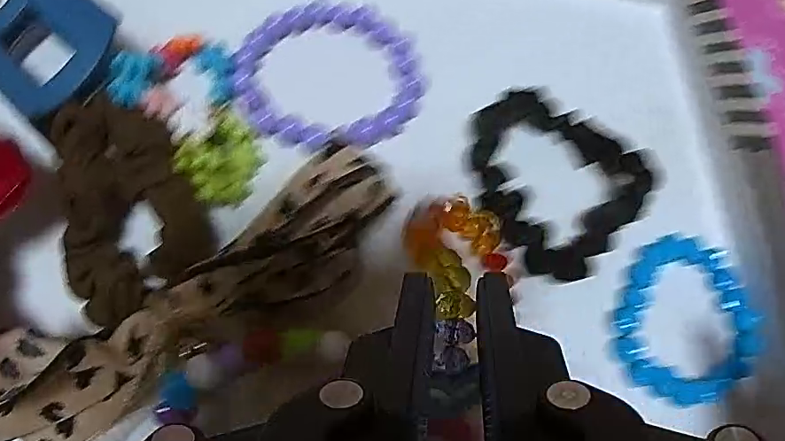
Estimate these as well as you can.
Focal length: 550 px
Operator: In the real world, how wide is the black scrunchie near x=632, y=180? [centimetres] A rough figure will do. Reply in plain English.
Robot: Edge to edge, the black scrunchie near x=632, y=180 spans 6 centimetres.
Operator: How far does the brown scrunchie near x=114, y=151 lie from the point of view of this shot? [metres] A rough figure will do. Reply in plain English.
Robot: The camera sees the brown scrunchie near x=114, y=151 at a depth of 0.14 metres.
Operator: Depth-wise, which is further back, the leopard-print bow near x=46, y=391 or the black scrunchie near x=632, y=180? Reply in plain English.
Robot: Comparing the leopard-print bow near x=46, y=391 with the black scrunchie near x=632, y=180, the object at greater depth is the black scrunchie.
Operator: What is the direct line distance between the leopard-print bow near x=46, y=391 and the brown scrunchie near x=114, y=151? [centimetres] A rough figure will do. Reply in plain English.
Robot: The estimated distance from the brown scrunchie near x=114, y=151 to the leopard-print bow near x=46, y=391 is 7 centimetres.
